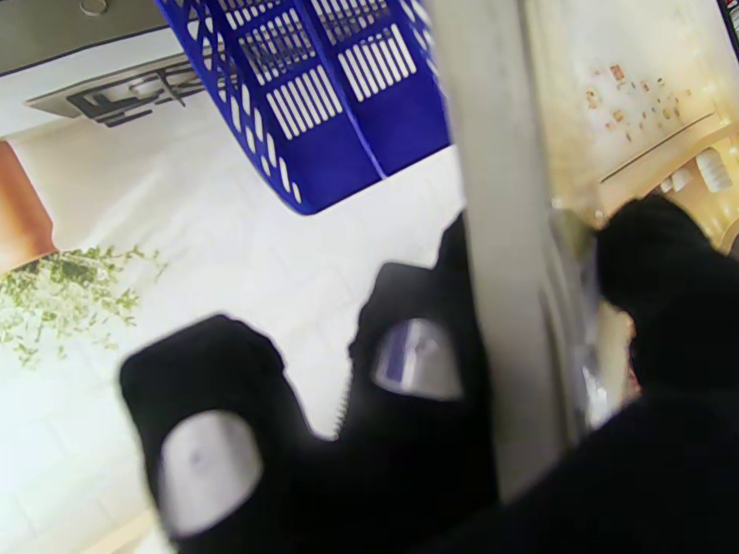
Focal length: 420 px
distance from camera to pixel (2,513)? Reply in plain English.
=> Pixel (2,513) sits about 402 millimeters away.
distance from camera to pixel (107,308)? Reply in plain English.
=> Pixel (107,308) sits about 452 millimeters away.
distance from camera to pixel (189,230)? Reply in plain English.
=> Pixel (189,230) sits about 481 millimeters away.
